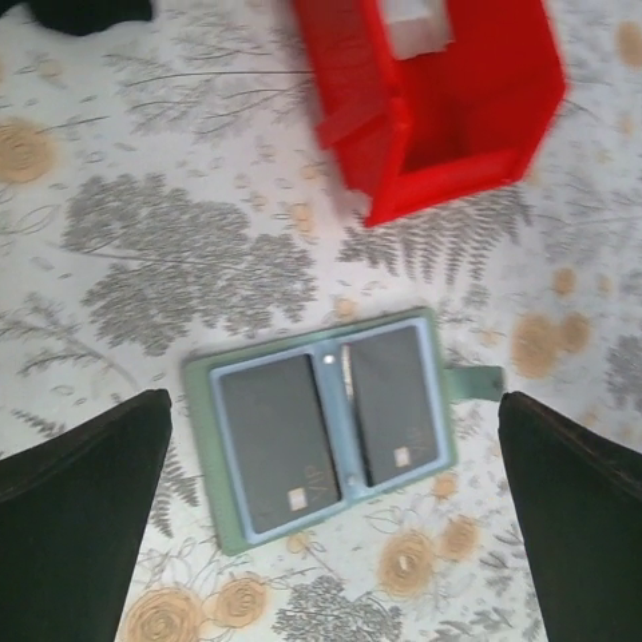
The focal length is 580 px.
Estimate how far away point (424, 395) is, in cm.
35.0
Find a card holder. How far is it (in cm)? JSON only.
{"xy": [318, 408], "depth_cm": 31.6}
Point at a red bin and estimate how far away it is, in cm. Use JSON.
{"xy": [434, 126], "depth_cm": 36.5}
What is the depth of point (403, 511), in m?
0.354
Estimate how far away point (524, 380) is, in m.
0.402
